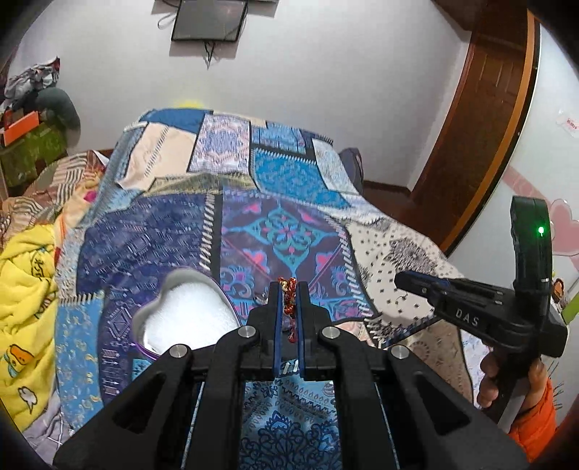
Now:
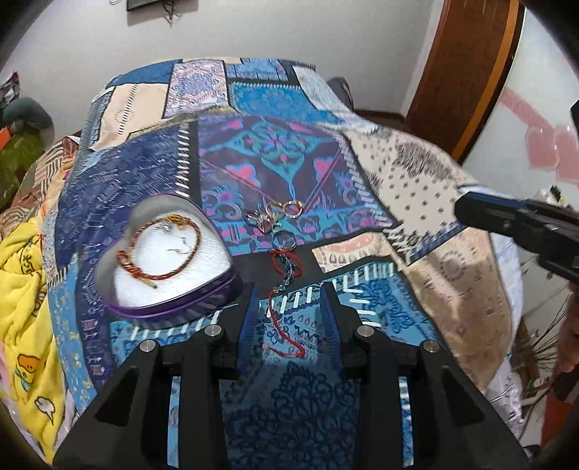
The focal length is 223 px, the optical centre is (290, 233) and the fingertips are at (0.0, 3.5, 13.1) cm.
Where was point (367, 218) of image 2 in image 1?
[353, 308]
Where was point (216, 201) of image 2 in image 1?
[232, 279]
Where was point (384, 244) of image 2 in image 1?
[362, 331]
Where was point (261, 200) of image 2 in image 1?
[268, 284]
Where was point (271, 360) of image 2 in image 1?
[261, 408]
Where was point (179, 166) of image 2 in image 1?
[203, 239]
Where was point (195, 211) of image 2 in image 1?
[215, 287]
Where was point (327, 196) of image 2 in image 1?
[322, 287]
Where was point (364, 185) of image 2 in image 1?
[355, 278]
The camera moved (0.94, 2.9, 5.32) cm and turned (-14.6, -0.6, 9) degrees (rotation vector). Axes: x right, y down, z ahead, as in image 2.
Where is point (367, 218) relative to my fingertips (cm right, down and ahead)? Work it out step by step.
In image 1: (353, 308)
Lens distortion: too large to triangulate
Estimated depth ≈ 22.8 cm
Right of the camera ≈ 8.2 cm
Down from the camera ≈ -1.6 cm
From the fingertips = (right, down, depth) - fingertips = (8.2, -1.6, 22.8) - (0.0, 3.5, 13.1) = (8.2, -5.1, 9.7) cm
Is that point where the fingertips would close? no
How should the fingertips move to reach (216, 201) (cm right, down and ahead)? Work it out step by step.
In image 1: (232, 279)
Lens distortion: too large to triangulate
Estimated depth ≈ 20.2 cm
Right of the camera ≈ -7.1 cm
Down from the camera ≈ -3.0 cm
From the fingertips = (right, down, depth) - fingertips = (-7.1, -3.0, 20.2) - (0.0, 3.5, 13.1) = (-7.1, -6.5, 7.1) cm
Is that point where the fingertips would close? no
